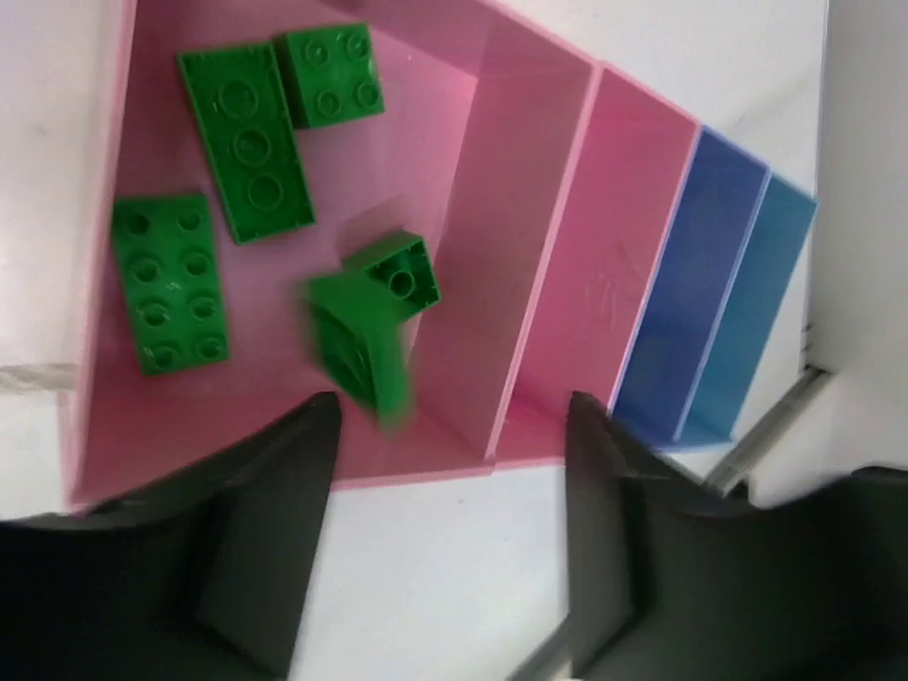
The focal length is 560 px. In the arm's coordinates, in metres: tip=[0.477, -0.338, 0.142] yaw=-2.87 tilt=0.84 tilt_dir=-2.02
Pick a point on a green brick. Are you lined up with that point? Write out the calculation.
Green brick: pixel (234, 85)
Where the gripper would land if lowered vertically: (391, 385)
Error right in the picture ≈ -0.017 m
Error up in the picture ≈ 0.089 m
Picture right, in the arm's axes = (cos(yaw), sin(yaw)) = (cos(-2.87), sin(-2.87)) = (-0.963, -0.268)
Picture up, in the arm's axes = (-sin(yaw), cos(yaw)) = (0.268, -0.963)
Move = error right · picture right + error up · picture up = -0.017 · (-0.963, -0.268) + 0.089 · (0.268, -0.963) = (0.040, -0.081) m
Target = tip + move = (0.477, -0.338) + (0.040, -0.081) = (0.517, -0.419) m
Distance to move = √(0.040² + (-0.081)²) = 0.090 m
Lined up (within 0.02 m)? 0.090 ≥ 0.02, so no
